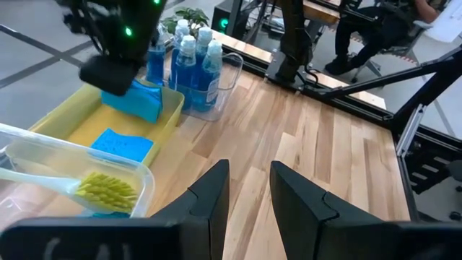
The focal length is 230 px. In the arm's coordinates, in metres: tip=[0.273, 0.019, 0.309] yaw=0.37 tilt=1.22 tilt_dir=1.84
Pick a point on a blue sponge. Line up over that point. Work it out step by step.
Blue sponge: at (140, 103)
Spot straight below the gripper: below the image
Offset right in the image ≈ -0.149 m
Offset up in the image ≈ 0.338 m
Image right, in the arm's axes = (cos(yaw), sin(yaw)) = (cos(0.37), sin(0.37)) = (0.932, 0.362)
Image up, in the arm's axes = (-sin(yaw), cos(yaw)) = (-0.362, 0.932)
Move = offset right * image right + offset up * image up = -0.149 * (0.932, 0.362) + 0.338 * (-0.362, 0.932) = (-0.261, 0.261) m
Goal = tip + move = (0.273, 0.019) + (-0.261, 0.261) = (0.012, 0.280) m
Length of the move = sqrt((-0.261)^2 + 0.261^2) = 0.369 m
Lined up before moving (within 0.02 m)? 0.369 >= 0.02, so no
